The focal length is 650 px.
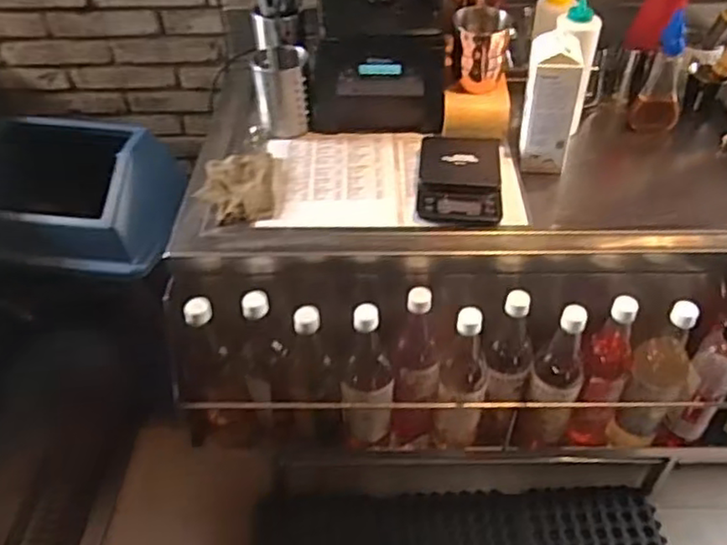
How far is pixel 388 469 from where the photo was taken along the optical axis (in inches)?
62.05

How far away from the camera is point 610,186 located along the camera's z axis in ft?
3.875

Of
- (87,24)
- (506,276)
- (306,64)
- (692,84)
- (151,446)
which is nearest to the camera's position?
(506,276)

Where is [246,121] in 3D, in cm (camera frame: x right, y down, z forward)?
(-20.2, -26.2, 113.1)

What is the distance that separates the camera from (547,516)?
1475 millimetres

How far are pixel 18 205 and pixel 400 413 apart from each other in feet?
3.026

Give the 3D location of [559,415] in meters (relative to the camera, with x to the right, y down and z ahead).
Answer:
(0.302, 0.220, 0.994)

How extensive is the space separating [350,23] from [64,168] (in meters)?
0.751

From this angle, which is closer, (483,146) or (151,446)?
(483,146)

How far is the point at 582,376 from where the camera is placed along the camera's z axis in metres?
0.949

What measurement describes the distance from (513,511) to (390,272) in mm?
821

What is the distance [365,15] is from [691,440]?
2.795 ft

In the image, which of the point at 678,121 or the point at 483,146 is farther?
the point at 678,121

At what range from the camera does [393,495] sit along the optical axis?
1564mm

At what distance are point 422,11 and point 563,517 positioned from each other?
44.23 inches

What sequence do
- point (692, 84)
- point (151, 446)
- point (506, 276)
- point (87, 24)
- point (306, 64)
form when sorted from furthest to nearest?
point (151, 446) > point (87, 24) > point (692, 84) > point (306, 64) > point (506, 276)

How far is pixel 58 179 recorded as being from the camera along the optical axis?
142.7 centimetres

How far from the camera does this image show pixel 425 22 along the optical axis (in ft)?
3.413

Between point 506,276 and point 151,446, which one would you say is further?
point 151,446

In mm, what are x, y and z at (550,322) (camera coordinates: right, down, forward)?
(282, 75, 973)

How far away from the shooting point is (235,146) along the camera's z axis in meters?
1.066

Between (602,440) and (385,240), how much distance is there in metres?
0.508

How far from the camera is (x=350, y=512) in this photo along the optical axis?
1.536m
